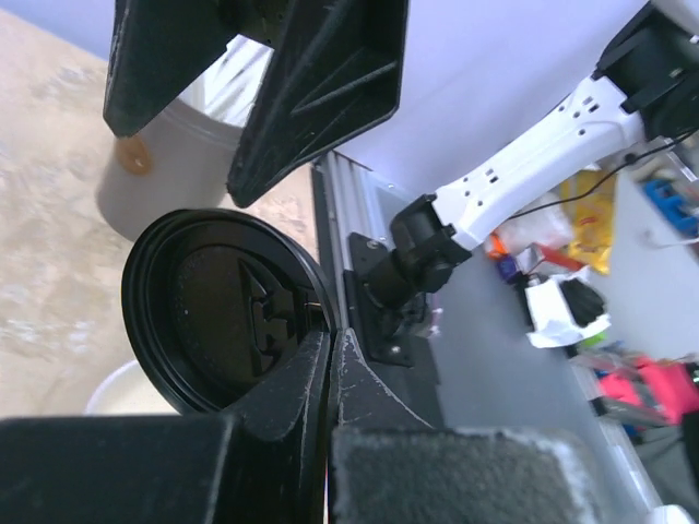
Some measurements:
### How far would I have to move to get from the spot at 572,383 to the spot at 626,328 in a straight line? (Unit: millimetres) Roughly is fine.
~1665mm

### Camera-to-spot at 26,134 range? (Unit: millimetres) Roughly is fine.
~391mm

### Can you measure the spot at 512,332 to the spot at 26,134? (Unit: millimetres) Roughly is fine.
~714mm

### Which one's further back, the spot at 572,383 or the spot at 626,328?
the spot at 626,328

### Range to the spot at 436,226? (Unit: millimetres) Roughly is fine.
~459mm

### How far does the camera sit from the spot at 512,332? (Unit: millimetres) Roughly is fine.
~736mm

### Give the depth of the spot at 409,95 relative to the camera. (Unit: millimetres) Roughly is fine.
~667mm

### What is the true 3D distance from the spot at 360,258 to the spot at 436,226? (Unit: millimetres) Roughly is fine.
~150mm

